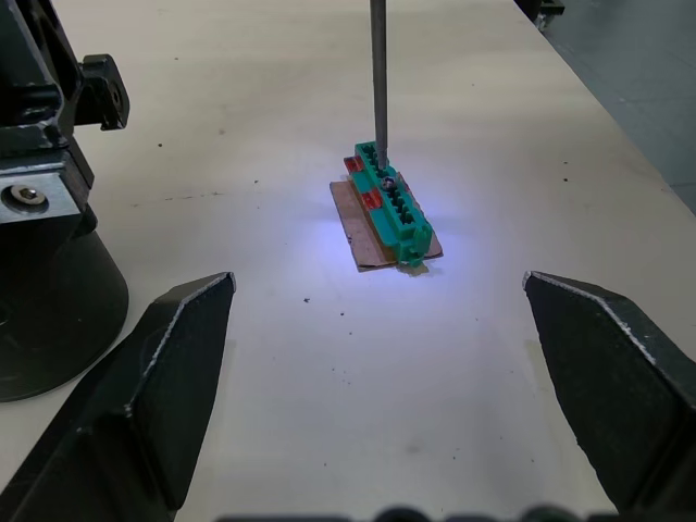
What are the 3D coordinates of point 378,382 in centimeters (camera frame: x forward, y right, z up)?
(10.9, 0.8, -3.1)

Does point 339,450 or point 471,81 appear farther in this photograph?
point 471,81

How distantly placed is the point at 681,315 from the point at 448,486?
0.085m

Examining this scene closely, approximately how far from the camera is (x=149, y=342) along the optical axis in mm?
67

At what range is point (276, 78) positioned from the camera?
21.2 centimetres

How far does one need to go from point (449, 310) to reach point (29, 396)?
112 mm

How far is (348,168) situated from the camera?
15.7 cm

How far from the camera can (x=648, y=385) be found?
6.3 centimetres

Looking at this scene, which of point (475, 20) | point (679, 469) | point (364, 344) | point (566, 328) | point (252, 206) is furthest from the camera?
point (475, 20)

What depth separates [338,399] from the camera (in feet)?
0.347

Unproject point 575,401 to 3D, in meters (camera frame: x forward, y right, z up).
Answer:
(0.081, 0.044, -0.027)

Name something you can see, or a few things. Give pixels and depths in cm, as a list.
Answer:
- small green-and-brown block (389,209): 13.5 cm

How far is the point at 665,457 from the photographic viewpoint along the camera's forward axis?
6.1 centimetres

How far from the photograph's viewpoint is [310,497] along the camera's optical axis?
9.1 centimetres

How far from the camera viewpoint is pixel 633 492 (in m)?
0.066

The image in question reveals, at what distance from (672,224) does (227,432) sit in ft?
0.517
